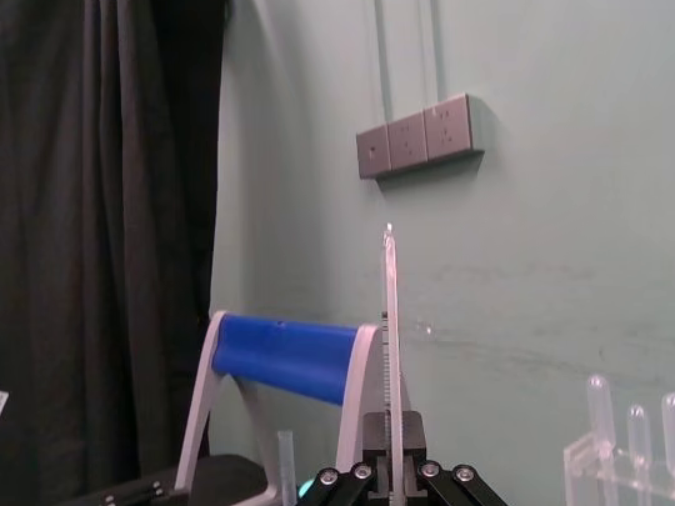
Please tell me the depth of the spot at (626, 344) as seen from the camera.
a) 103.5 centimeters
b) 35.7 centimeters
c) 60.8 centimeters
c

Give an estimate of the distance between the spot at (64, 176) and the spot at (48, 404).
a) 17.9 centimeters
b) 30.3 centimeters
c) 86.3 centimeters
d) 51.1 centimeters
d

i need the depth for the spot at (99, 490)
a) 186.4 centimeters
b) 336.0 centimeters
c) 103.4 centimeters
c

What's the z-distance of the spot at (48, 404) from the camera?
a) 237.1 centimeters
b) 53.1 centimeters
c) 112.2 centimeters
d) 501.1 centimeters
c

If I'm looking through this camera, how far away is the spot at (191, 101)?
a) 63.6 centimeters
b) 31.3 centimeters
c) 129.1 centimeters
c

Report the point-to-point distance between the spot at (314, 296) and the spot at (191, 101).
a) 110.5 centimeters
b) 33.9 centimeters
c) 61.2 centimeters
c

